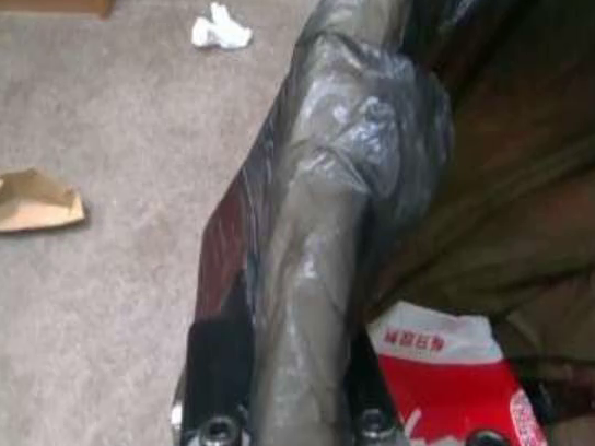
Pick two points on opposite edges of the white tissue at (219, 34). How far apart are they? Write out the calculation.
True size ~ 9.0 cm
Endpoints: (199, 17), (235, 48)
Apparent size = sqrt((235 - 199)**2 + (48 - 17)**2) = 48 px
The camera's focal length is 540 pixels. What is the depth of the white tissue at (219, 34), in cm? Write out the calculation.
Distance from the camera = focal length * true size / apparent size = 540 * 9.0 / 48 = 101.2 cm
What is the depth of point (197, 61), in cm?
95.0
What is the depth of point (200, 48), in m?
0.97
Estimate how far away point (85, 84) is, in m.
0.93
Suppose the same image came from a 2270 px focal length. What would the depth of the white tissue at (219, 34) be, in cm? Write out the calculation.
Distance from the camera = focal length * true size / apparent size = 2270 * 9.0 / 48 = 425.6 cm
